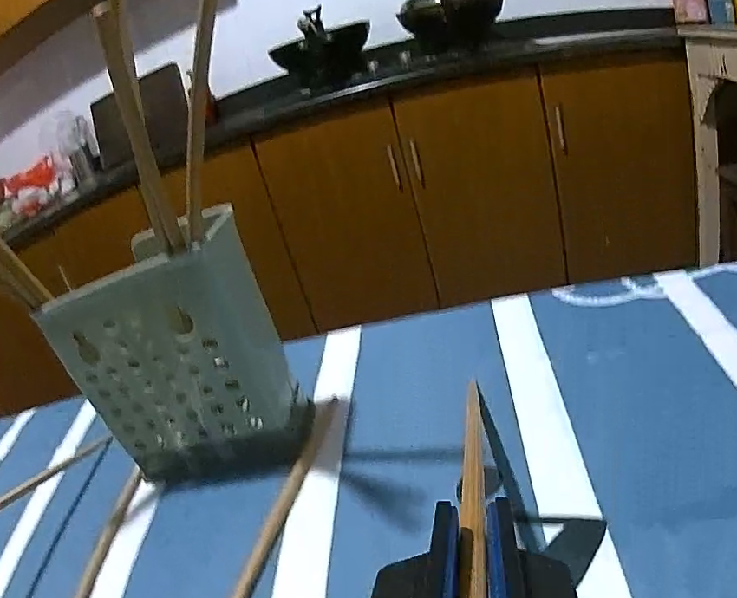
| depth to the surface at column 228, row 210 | 0.29 m |
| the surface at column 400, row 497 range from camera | 0.26 m |
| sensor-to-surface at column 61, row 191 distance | 1.98 m |
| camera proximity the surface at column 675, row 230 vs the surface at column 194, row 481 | The surface at column 194, row 481 |
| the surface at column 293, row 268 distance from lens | 1.55 m |
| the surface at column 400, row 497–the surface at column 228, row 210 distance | 0.18 m |
